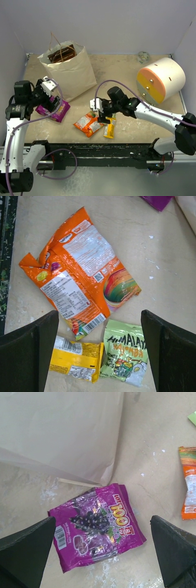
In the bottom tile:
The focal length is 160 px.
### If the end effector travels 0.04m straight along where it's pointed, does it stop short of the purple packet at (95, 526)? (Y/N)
Y.

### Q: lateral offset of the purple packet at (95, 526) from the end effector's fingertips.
0.023m left.

